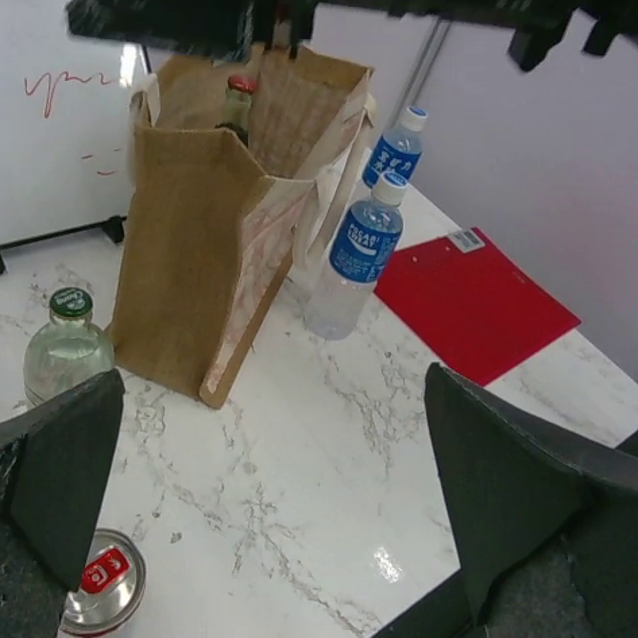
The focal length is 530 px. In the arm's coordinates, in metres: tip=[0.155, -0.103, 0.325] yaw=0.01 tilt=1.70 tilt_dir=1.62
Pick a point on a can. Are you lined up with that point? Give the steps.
Can: pixel (109, 596)
Where the gripper would land if lowered straight down: below the picture
Gap right in the picture ≈ -0.036 m
Gap up in the picture ≈ 0.002 m
Picture right, in the arm's axes = (cos(yaw), sin(yaw)) = (cos(0.01), sin(0.01)) = (1.000, 0.010)
Picture up, in the arm's axes = (-sin(yaw), cos(yaw)) = (-0.010, 1.000)
Move = gap right × picture right + gap up × picture up = -0.036 × (1.000, 0.010) + 0.002 × (-0.010, 1.000) = (-0.036, 0.002) m
Goal = tip + move = (0.155, -0.103) + (-0.036, 0.002) = (0.119, -0.101) m
Length of the move = √((-0.036)² + 0.002²) = 0.036 m
Lined up (within 0.02 m)? 0.036 ≥ 0.02, so no
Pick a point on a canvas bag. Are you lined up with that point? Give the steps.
Canvas bag: pixel (223, 212)
Where the gripper would land if lowered straight down: below the picture
Gap right in the picture ≈ -0.011 m
Gap up in the picture ≈ 0.253 m
Picture right, in the arm's axes = (cos(yaw), sin(yaw)) = (cos(0.01), sin(0.01)) = (1.000, 0.010)
Picture up, in the arm's axes = (-sin(yaw), cos(yaw)) = (-0.010, 1.000)
Move = gap right × picture right + gap up × picture up = -0.011 × (1.000, 0.010) + 0.253 × (-0.010, 1.000) = (-0.014, 0.253) m
Goal = tip + move = (0.155, -0.103) + (-0.014, 0.253) = (0.141, 0.150) m
Length of the move = √((-0.014)² + 0.253²) = 0.253 m
Lined up (within 0.02 m)? 0.253 ≥ 0.02, so no
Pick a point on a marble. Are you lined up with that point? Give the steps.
Marble: pixel (283, 513)
Where the gripper would land if lowered straight down: below the picture
Gap right in the picture ≈ 0.094 m
Gap up in the picture ≈ 0.128 m
Picture right, in the arm's axes = (cos(yaw), sin(yaw)) = (cos(0.01), sin(0.01)) = (1.000, 0.010)
Picture up, in the arm's axes = (-sin(yaw), cos(yaw)) = (-0.010, 1.000)
Move = gap right × picture right + gap up × picture up = 0.094 × (1.000, 0.010) + 0.128 × (-0.010, 1.000) = (0.093, 0.129) m
Goal = tip + move = (0.155, -0.103) + (0.093, 0.129) = (0.248, 0.026) m
Length of the move = √(0.093² + 0.129²) = 0.159 m
Lined up (within 0.02 m)? 0.159 ≥ 0.02, so no
